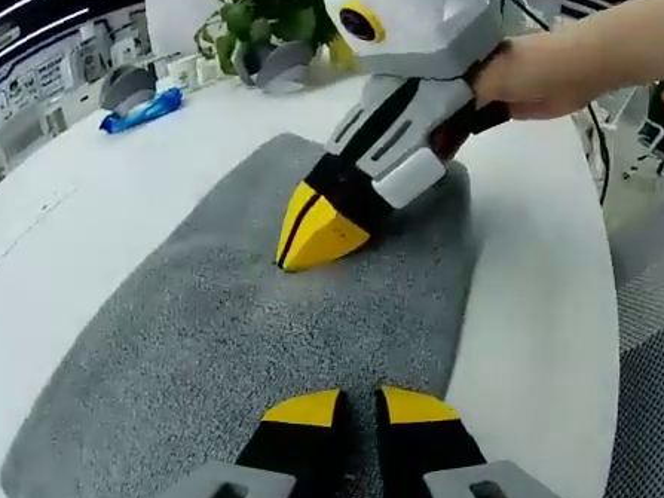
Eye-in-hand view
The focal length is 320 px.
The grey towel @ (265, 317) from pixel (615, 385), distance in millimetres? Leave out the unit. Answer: 191
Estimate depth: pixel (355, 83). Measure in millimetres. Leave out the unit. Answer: 488
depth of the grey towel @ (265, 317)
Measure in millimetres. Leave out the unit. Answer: 146
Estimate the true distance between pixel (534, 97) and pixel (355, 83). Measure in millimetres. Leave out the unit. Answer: 418
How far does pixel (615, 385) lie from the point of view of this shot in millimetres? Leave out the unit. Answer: 104
